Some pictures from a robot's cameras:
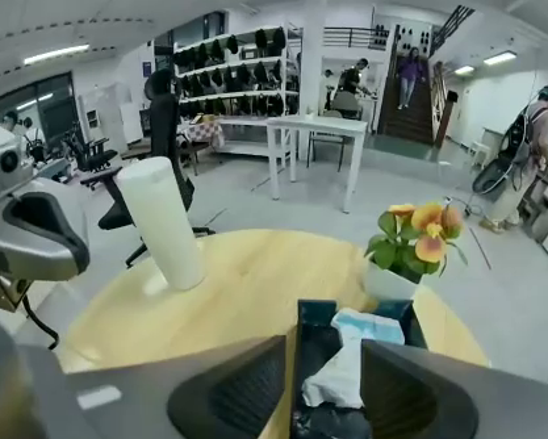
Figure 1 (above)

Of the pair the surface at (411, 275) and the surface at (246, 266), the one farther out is the surface at (246, 266).
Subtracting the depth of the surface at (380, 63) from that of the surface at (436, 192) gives -4.4 feet.
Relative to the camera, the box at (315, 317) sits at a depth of 0.7 feet.
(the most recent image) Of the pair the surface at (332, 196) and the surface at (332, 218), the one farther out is the surface at (332, 196).
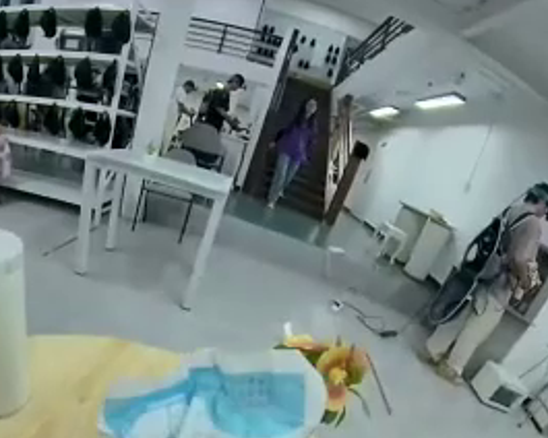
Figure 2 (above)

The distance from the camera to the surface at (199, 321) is 5.7 feet.
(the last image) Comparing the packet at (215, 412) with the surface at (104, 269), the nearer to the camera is the packet at (215, 412).
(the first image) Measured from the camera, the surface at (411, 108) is 11.7 feet away.
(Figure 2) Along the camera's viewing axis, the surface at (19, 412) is 0.6 feet out.
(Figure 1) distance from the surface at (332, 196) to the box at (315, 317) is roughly 6.5 feet
